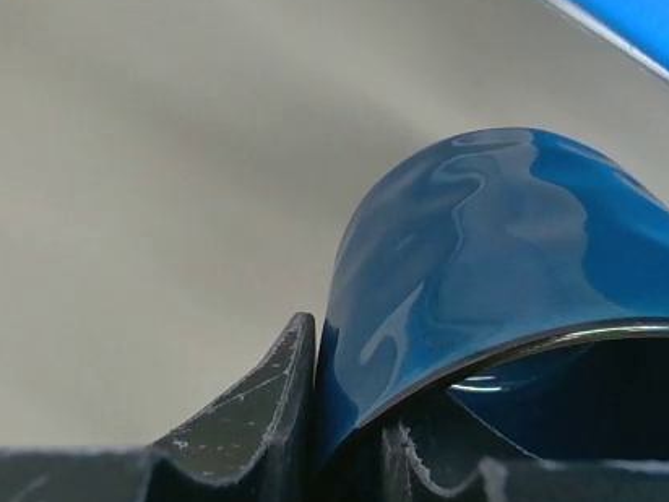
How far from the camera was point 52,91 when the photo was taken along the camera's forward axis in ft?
0.938

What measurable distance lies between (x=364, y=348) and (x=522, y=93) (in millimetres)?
205

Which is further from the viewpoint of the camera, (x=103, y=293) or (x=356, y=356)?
(x=103, y=293)

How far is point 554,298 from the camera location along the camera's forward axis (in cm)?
8.1

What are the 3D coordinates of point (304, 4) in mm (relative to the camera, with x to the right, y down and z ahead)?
(-12, -104, 268)

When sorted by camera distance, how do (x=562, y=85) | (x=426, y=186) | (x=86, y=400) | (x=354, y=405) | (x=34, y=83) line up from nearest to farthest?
(x=354, y=405) → (x=426, y=186) → (x=562, y=85) → (x=34, y=83) → (x=86, y=400)

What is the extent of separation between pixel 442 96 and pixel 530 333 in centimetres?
20.7

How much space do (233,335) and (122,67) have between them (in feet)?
0.422

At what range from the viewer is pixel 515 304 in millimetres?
81

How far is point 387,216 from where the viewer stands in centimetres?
11.6

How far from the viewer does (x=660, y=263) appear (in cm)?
9.0

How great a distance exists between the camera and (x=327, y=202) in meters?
0.280

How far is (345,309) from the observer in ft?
0.346

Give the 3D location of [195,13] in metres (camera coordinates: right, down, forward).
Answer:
(-0.059, -0.102, 0.274)

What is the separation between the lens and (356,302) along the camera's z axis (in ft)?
0.337

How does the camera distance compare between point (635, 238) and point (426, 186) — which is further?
point (426, 186)

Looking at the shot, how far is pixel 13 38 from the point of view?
284 millimetres

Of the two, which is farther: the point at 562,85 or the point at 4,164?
the point at 4,164

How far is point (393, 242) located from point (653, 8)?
0.614ft

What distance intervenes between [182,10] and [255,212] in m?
0.092

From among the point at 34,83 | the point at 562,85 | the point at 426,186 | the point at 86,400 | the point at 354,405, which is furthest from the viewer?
the point at 86,400

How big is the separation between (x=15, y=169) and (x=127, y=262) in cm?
6.6

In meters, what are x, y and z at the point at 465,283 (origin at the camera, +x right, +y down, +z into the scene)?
(0.018, 0.004, 0.088)
